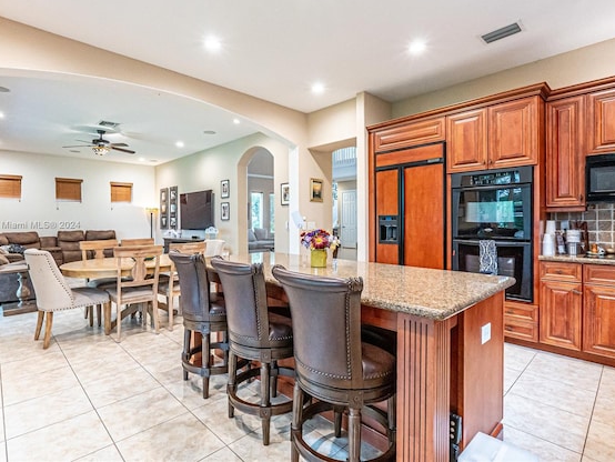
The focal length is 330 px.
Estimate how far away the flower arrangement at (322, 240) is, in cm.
246.8
